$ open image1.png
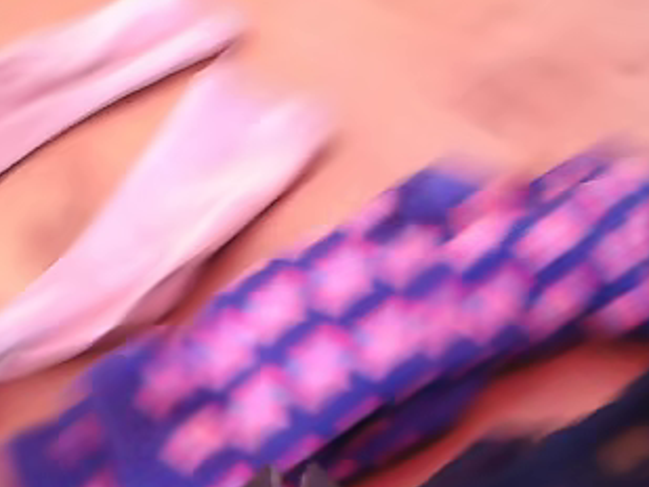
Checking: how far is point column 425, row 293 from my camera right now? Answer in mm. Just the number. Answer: 352
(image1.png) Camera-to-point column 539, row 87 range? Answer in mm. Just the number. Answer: 516
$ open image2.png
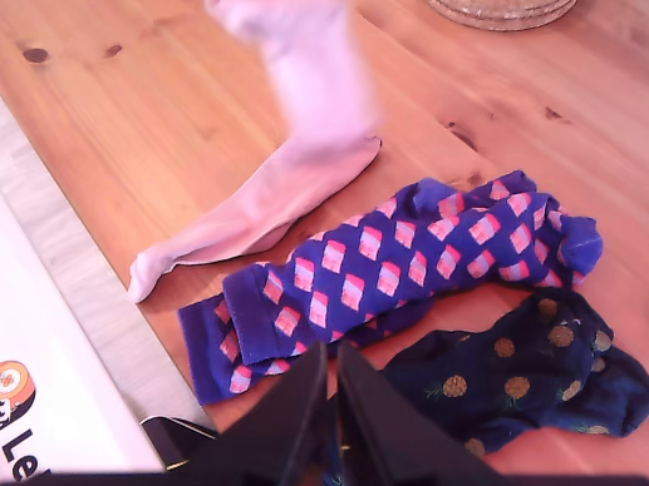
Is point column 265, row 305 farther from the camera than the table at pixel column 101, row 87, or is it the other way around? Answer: table at pixel column 101, row 87
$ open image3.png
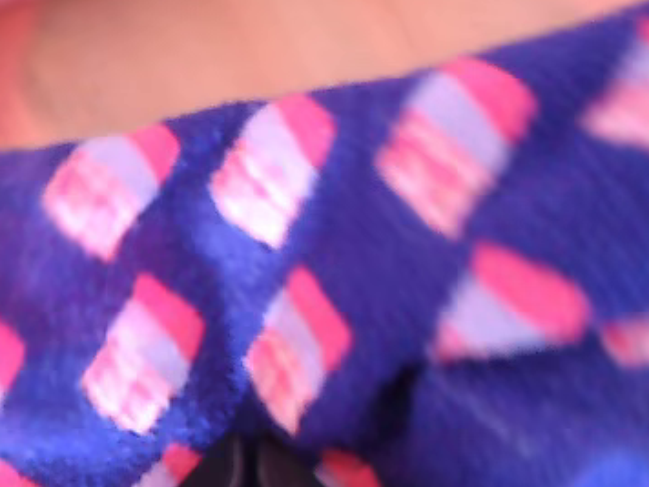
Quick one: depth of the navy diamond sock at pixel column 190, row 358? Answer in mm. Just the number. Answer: 109
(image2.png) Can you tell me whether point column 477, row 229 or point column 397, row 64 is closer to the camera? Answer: point column 477, row 229
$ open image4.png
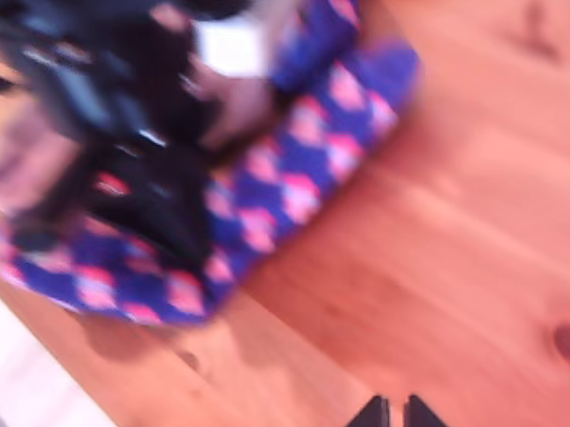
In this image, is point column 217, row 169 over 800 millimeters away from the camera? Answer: no
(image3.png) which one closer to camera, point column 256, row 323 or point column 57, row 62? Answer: point column 256, row 323
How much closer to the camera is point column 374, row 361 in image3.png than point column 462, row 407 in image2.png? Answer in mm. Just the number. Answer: 249
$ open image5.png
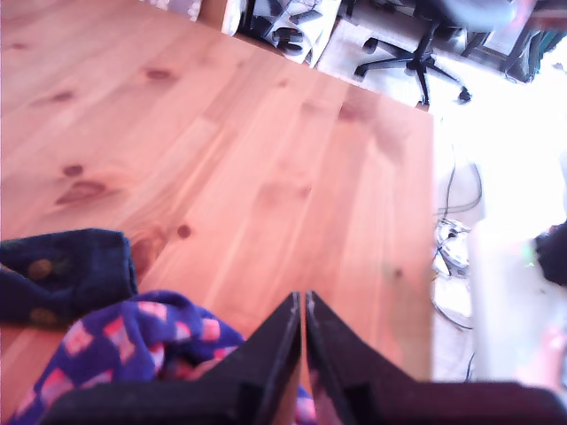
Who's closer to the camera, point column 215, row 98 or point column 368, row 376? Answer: point column 368, row 376
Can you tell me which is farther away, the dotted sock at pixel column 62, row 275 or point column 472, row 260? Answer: point column 472, row 260
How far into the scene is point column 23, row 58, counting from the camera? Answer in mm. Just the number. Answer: 423
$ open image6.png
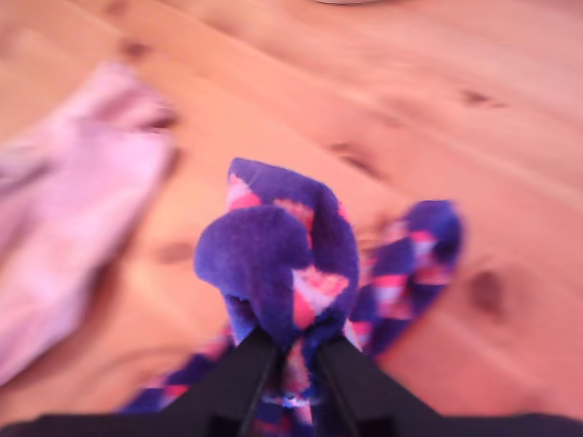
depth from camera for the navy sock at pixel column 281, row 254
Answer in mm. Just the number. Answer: 110
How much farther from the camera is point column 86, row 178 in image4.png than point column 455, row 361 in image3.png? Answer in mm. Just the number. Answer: 197
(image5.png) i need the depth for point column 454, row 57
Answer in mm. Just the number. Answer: 2583
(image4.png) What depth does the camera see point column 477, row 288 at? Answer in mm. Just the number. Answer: 318
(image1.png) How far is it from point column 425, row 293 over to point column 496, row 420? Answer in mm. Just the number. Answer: 62
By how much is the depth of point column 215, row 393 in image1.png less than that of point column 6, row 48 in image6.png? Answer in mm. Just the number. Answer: 132
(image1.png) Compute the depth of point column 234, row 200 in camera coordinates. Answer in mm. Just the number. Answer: 449
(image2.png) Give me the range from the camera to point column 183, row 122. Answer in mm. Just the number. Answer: 552
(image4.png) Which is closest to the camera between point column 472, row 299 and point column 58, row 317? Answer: point column 472, row 299
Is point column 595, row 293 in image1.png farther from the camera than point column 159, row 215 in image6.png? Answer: yes
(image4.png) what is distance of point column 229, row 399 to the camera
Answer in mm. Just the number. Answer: 343
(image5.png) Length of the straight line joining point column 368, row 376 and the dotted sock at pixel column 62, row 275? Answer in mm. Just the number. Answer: 249
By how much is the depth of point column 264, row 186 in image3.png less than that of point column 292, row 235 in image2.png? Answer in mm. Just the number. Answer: 363
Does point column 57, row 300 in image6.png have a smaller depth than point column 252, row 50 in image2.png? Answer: yes
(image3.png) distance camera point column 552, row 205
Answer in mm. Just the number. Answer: 111
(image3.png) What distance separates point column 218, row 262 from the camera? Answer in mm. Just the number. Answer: 111
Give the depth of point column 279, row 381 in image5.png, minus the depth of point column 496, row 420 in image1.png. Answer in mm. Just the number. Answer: -282
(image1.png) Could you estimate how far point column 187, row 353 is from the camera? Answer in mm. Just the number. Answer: 350
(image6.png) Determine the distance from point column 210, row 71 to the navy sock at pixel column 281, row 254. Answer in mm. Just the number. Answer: 313
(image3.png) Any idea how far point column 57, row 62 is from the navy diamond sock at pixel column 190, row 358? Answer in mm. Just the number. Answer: 62
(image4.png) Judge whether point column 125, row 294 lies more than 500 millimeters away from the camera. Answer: no
